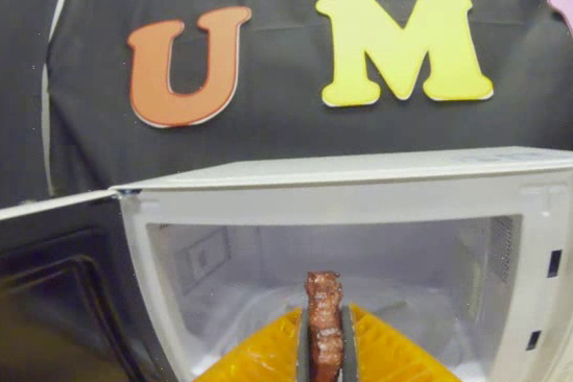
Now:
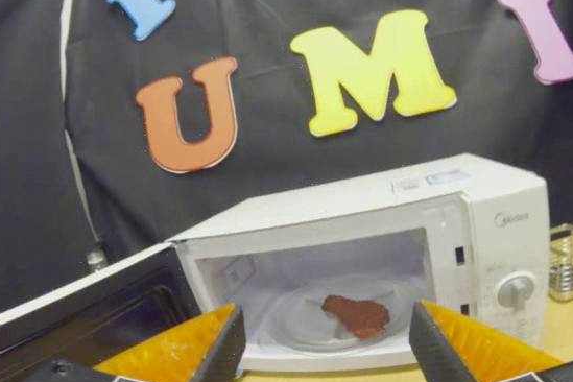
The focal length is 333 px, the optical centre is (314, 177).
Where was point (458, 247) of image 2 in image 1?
[556, 249]
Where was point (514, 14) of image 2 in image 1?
[562, 17]
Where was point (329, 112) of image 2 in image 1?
[348, 81]
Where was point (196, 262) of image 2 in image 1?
[149, 228]
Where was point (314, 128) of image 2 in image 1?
[328, 97]
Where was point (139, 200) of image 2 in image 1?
[106, 152]
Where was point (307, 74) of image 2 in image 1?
[329, 37]
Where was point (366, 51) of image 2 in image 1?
[401, 24]
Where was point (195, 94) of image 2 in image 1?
[196, 41]
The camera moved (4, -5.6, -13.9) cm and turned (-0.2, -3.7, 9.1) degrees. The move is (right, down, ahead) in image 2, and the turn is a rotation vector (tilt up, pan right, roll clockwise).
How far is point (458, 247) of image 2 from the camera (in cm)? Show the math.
Same point in image 1: (556, 249)
Lens distortion: too large to triangulate
Depth ≈ 31.9 cm
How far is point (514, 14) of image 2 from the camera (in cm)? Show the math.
Same point in image 1: (562, 17)
Lens distortion: too large to triangulate
Depth ≈ 64.6 cm
